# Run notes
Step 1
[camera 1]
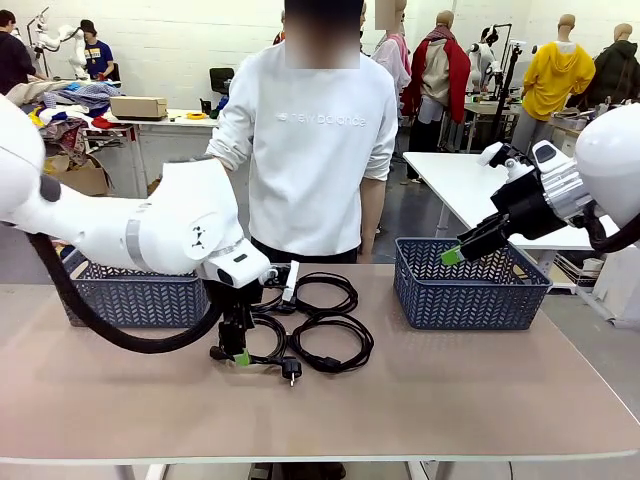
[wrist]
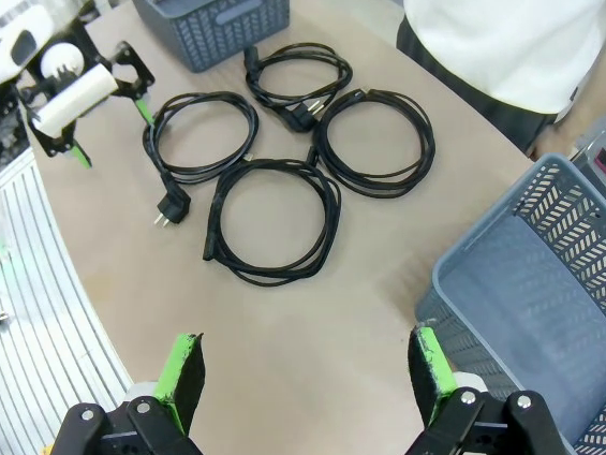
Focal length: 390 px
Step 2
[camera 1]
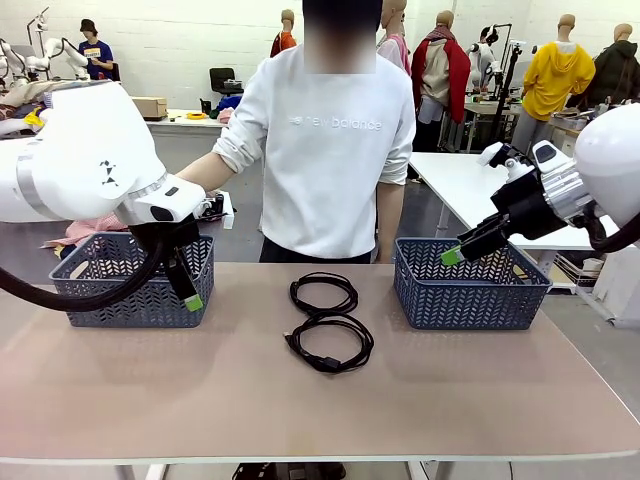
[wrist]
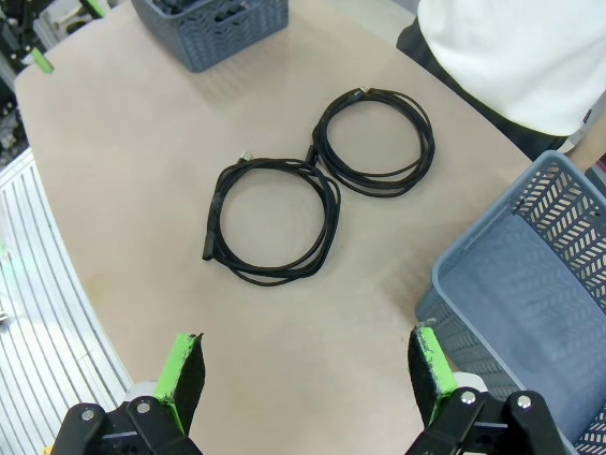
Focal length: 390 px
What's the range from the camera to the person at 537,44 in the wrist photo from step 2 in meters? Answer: 0.401
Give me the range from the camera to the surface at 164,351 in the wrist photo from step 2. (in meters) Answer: 0.415
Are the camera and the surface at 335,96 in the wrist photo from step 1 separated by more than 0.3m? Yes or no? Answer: yes
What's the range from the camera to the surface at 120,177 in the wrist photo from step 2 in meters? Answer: 0.516
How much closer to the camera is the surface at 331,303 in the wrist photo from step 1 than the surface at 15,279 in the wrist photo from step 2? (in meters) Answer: 0.179
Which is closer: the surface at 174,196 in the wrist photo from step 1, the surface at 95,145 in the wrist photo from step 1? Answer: surface at 174,196 in the wrist photo from step 1
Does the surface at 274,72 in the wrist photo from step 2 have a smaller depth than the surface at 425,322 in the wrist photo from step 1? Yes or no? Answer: no
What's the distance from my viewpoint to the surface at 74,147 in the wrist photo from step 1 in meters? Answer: 0.383
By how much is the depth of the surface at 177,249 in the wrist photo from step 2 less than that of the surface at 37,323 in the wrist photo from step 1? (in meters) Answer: 0.105
